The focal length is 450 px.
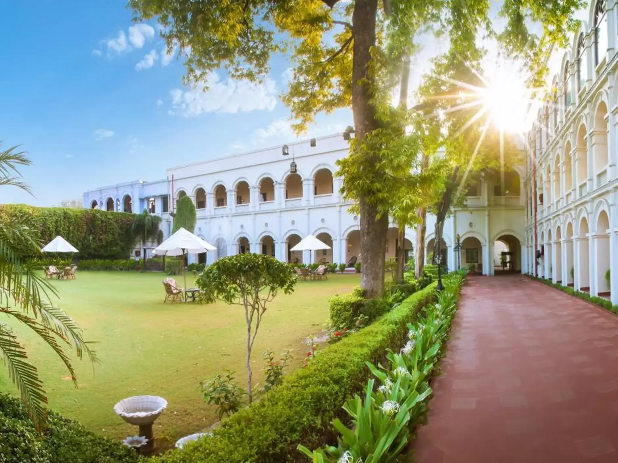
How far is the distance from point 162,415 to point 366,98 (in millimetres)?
7093

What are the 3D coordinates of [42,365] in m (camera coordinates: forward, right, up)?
(6.56, -4.00, -2.01)

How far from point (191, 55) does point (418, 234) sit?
11.1 metres

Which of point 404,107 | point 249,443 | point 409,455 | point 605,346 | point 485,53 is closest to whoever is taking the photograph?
point 249,443

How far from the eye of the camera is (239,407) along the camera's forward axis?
4.48 m

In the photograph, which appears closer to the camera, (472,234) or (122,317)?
(122,317)

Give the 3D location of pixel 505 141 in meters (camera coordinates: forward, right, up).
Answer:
(24.65, 10.47, 4.86)

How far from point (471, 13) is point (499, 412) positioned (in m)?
7.54

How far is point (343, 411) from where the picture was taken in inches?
161

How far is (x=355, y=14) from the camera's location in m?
9.46

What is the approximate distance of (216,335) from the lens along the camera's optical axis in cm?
894

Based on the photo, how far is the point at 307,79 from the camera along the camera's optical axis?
12004 millimetres

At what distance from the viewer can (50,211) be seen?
29.3 m

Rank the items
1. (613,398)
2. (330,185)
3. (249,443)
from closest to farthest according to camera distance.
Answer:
(249,443) < (613,398) < (330,185)

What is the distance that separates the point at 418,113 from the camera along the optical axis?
31.4ft

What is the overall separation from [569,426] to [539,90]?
887cm

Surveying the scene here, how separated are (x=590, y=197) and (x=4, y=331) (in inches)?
521

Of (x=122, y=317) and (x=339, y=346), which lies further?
(x=122, y=317)

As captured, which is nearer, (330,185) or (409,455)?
(409,455)

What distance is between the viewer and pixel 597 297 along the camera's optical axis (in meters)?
12.0

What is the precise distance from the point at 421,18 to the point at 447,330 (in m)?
6.22

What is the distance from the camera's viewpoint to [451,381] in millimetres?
5438

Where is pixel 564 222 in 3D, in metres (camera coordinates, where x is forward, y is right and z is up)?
(15.89, 8.75, 0.31)
